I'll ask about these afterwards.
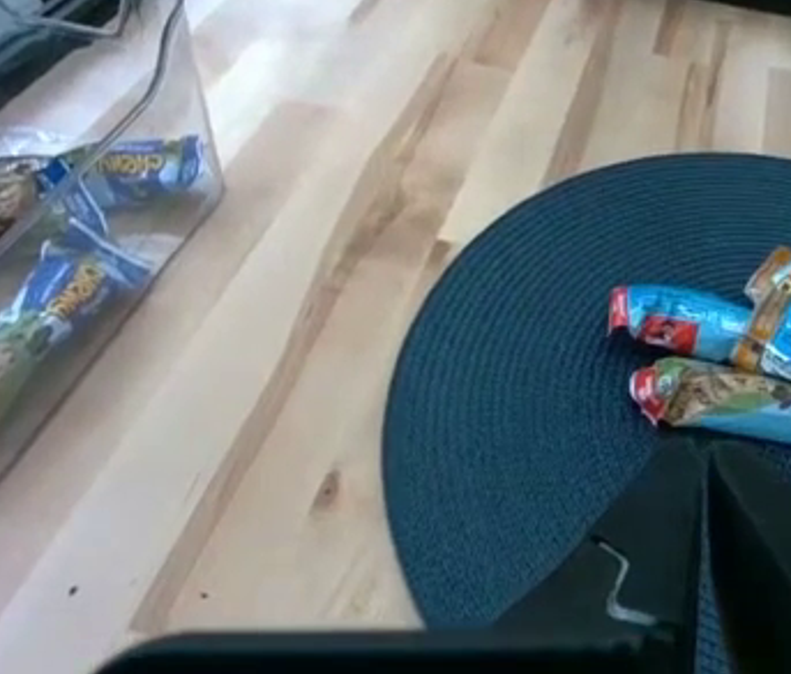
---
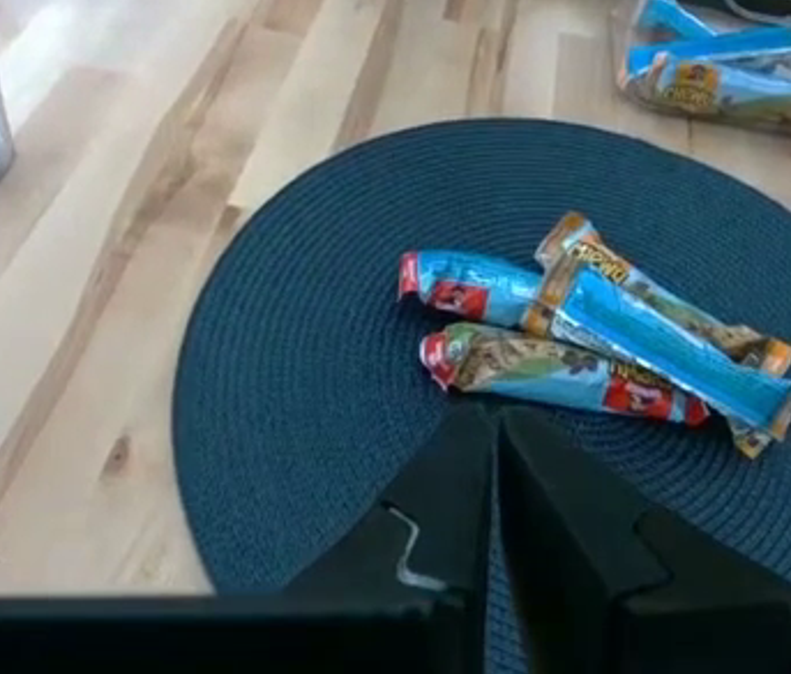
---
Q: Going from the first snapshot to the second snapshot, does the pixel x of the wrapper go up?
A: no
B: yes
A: A: no
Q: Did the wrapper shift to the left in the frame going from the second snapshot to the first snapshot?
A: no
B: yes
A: A: no
